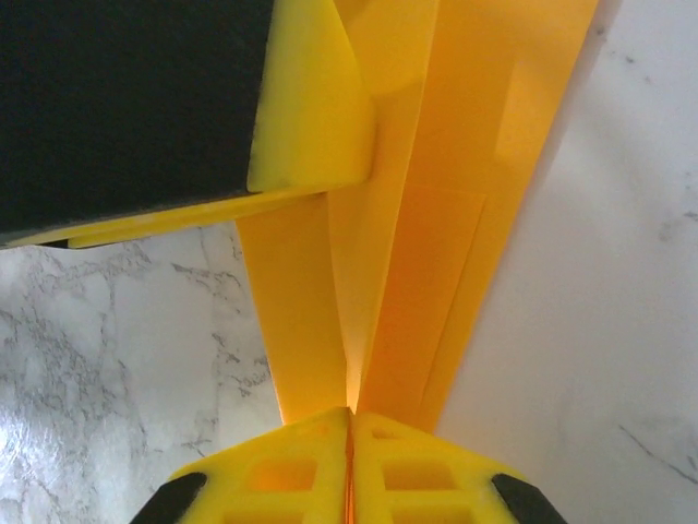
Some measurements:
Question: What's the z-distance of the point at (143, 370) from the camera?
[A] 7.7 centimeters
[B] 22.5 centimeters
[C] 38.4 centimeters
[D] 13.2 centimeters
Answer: [D] 13.2 centimeters

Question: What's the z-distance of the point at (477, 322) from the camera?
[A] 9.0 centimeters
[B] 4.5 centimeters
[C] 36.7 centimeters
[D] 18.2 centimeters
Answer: [A] 9.0 centimeters

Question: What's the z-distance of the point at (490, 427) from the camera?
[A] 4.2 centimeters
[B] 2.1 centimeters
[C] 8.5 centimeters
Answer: [C] 8.5 centimeters

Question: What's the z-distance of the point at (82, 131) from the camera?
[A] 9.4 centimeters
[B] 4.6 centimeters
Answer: [B] 4.6 centimeters

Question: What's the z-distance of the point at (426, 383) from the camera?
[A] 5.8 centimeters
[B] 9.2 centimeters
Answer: [B] 9.2 centimeters

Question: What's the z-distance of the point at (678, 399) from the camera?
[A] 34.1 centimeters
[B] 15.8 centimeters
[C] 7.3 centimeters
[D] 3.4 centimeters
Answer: [C] 7.3 centimeters

